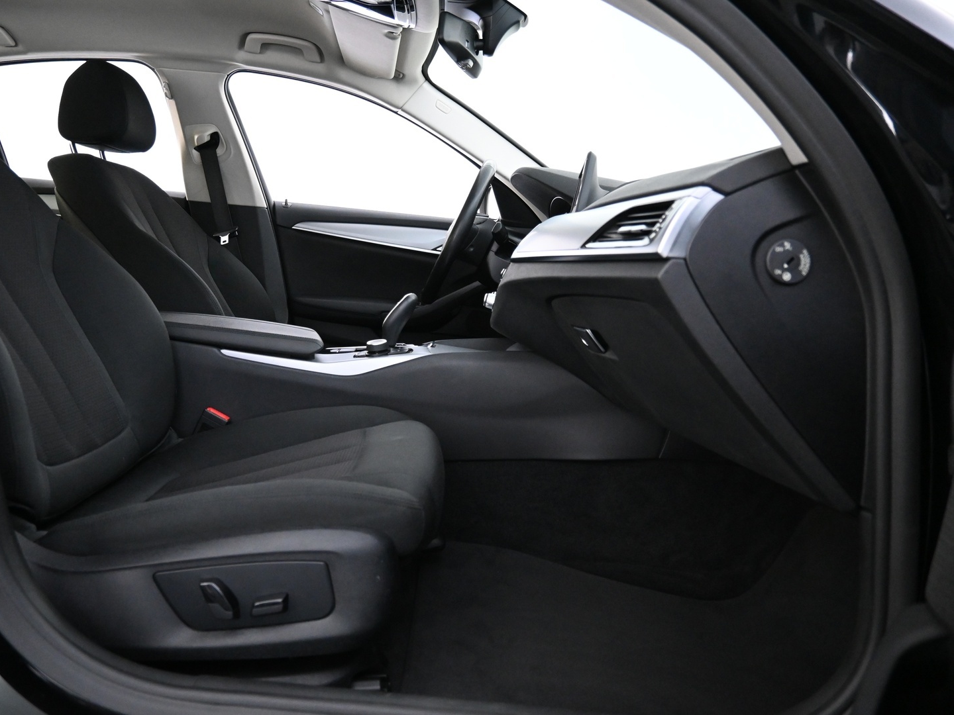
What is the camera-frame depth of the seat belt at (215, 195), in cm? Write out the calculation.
Edge pixels: (210, 133), (235, 256)
True span parallel to the image plane ≈ 36.2 cm
Span in pixels = sqrt((235 - 210)^2 + (256 - 133)^2) = 126 px
Focal length ≈ 710 px
Depth = focal length * true span / span in pixels = 710 * 36.2 / 126 = 204.0 cm
